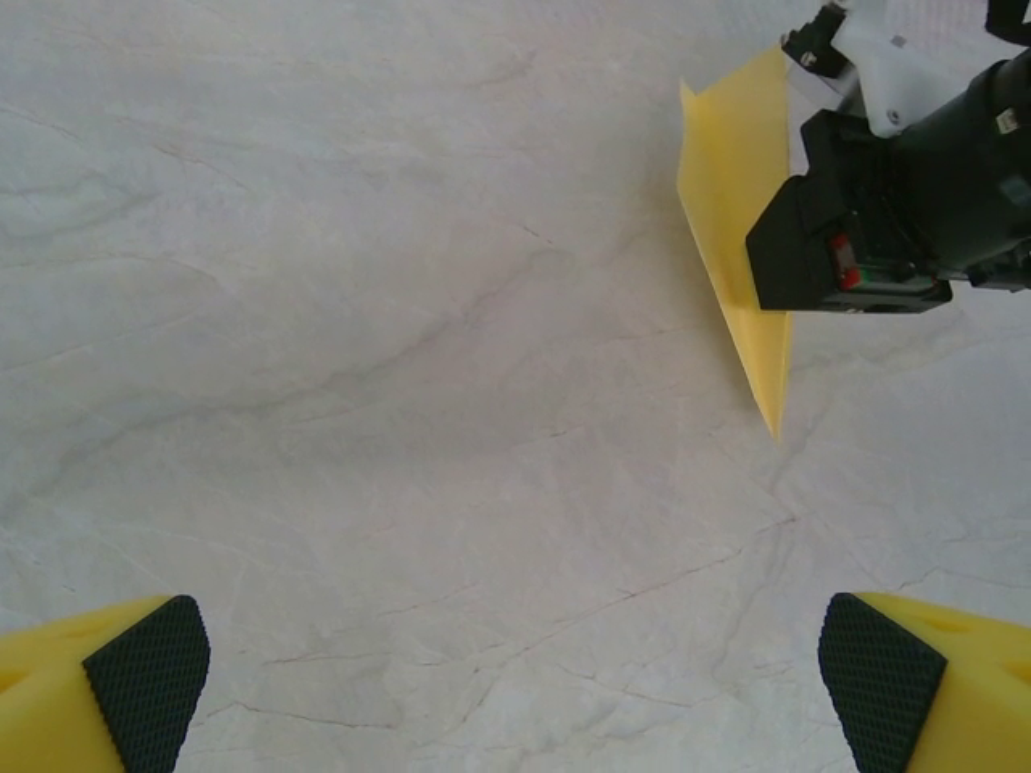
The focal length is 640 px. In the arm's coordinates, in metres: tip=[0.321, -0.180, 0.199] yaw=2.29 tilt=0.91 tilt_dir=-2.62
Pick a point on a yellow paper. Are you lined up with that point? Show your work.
Yellow paper: at (735, 121)
Where the gripper would land if lowered straight down: (399, 662)
Offset right in the picture: about 0.151 m
Offset up in the picture: about 0.256 m
Picture right, in the arm's axes = (cos(yaw), sin(yaw)) = (cos(2.29), sin(2.29)) = (-0.659, 0.752)
Picture up, in the arm's axes = (-sin(yaw), cos(yaw)) = (-0.752, -0.659)
Move = offset right * picture right + offset up * picture up = 0.151 * (-0.659, 0.752) + 0.256 * (-0.752, -0.659) = (-0.292, -0.055) m
Goal = tip + move = (0.321, -0.180) + (-0.292, -0.055) = (0.029, -0.235) m
Length of the move = sqrt((-0.292)^2 + (-0.055)^2) = 0.297 m
Lined up (within 0.02 m)? 0.297 >= 0.02, so no
